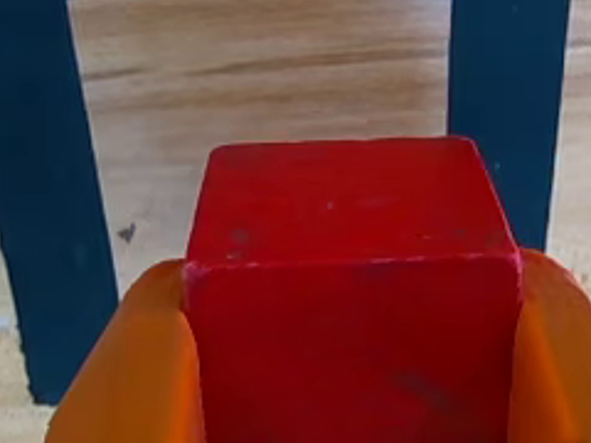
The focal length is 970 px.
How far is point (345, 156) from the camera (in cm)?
13.9
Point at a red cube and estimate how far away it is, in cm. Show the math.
Pixel: (350, 267)
Edge pixels: (196, 334), (516, 323)
Apparent size = √((516 - 196)² + (334 - 323)²) = 320 px
Physical size ≈ 3.9 cm
Distance = focal length × physical size / apparent size = 970 × 3.9 / 320 = 11.8 cm
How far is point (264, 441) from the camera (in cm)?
12.4
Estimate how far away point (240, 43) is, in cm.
16.0
